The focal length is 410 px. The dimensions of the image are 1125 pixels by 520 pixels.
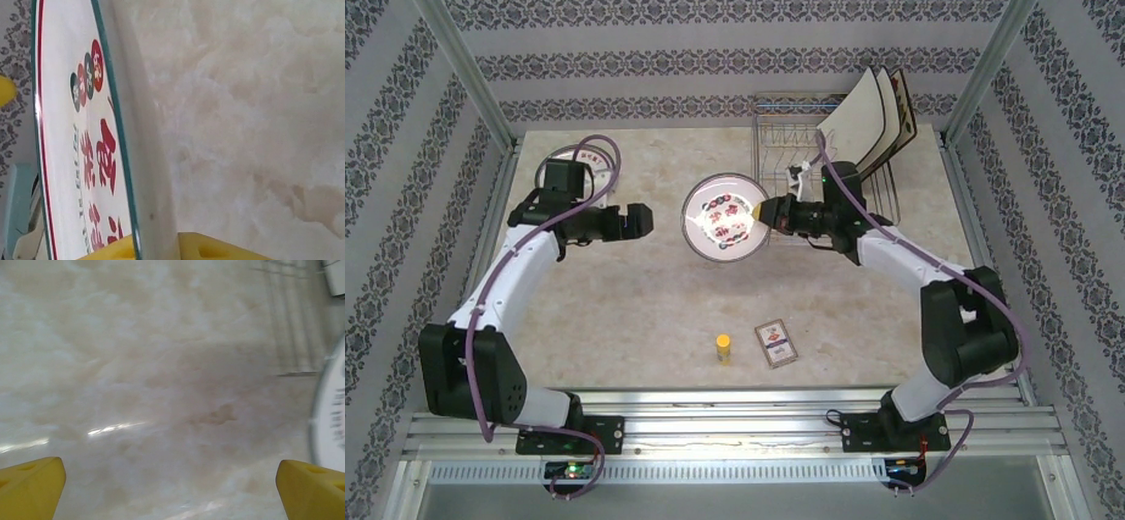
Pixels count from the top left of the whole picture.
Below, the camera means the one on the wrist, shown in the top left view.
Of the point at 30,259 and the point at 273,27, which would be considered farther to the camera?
the point at 30,259

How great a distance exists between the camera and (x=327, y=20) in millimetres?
283

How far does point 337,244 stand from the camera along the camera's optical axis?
0.824 feet

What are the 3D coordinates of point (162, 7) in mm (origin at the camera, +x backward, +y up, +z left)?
(-468, 143, 12)

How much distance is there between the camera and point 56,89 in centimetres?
18.0

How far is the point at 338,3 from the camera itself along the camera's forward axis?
278 mm

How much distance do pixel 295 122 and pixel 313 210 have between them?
2.40 inches

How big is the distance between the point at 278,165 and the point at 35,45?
19.0 centimetres

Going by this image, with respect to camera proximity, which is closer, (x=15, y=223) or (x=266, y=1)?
(x=266, y=1)

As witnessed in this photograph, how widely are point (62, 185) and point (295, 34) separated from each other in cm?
20.5

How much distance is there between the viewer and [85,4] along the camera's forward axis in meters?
0.131

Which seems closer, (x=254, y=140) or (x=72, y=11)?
(x=72, y=11)

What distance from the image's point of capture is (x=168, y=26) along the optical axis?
45.1 centimetres

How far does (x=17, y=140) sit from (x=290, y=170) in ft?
1.887

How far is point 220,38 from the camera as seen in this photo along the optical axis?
0.374 m

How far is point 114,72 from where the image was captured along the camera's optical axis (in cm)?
6.5

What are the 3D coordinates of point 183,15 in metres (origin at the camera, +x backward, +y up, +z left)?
(-0.431, 0.124, -0.012)
